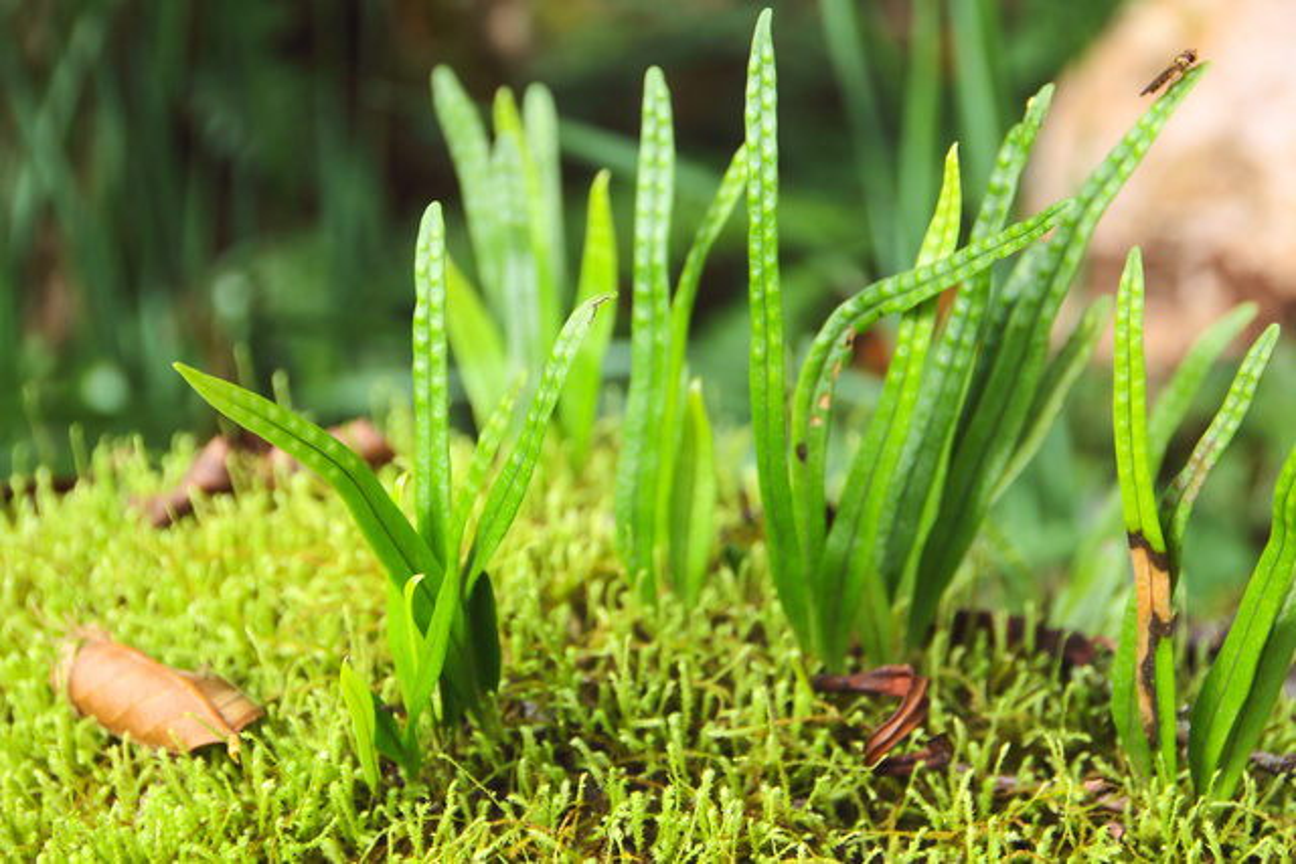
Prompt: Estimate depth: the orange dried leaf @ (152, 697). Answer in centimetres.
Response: 20.9 centimetres

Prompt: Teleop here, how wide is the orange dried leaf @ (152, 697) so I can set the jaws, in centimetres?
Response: 1.2 centimetres

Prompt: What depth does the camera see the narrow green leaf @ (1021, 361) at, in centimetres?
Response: 21.2 centimetres

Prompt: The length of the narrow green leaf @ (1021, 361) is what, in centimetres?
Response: 9.7 centimetres

